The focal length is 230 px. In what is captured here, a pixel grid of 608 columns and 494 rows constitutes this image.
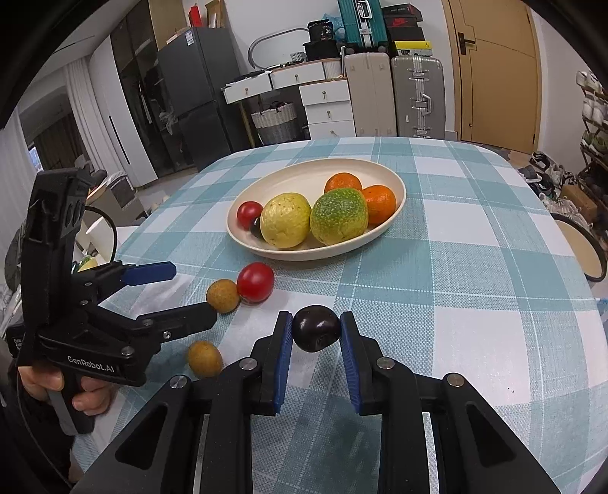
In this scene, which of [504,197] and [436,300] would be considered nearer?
[436,300]

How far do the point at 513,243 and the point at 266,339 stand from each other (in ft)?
0.786

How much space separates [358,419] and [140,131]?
10.373ft

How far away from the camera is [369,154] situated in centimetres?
36.9

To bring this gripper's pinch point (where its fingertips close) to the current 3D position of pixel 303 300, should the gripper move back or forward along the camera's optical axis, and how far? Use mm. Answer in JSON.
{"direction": "forward", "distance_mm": 49}

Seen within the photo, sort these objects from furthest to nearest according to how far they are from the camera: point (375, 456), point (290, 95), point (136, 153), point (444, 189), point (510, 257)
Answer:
point (136, 153) > point (290, 95) > point (444, 189) > point (510, 257) > point (375, 456)

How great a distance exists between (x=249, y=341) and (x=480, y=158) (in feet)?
1.497

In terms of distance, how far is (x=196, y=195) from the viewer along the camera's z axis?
0.393 metres

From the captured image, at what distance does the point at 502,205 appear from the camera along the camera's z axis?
0.703 ft

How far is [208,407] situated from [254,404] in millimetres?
16

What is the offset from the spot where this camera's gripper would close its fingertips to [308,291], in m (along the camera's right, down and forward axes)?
(-0.006, -0.015, 0.055)

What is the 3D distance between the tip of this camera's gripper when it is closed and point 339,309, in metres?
0.041

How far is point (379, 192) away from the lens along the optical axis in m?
0.200

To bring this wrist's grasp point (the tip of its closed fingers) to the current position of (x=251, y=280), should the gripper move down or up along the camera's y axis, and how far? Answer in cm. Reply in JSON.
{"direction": "up", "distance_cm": 2.4}

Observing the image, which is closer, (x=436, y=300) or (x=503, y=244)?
(x=436, y=300)

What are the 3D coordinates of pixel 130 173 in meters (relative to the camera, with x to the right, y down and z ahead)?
(-2.596, -1.279, 2.336)

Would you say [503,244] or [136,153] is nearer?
[503,244]

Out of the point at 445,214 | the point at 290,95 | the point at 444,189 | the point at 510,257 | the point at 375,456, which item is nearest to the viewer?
the point at 375,456

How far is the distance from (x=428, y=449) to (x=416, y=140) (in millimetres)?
495

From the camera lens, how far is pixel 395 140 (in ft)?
1.359

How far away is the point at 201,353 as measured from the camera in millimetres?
132

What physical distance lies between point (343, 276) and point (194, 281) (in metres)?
0.152

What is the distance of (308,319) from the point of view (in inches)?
4.44

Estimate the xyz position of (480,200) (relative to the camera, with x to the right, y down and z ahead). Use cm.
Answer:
(20.4, -7.8, 22.8)

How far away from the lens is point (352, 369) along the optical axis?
8.0 cm

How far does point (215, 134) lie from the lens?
1691 mm

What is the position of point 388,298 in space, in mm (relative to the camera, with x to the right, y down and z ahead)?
(54, 25, 165)
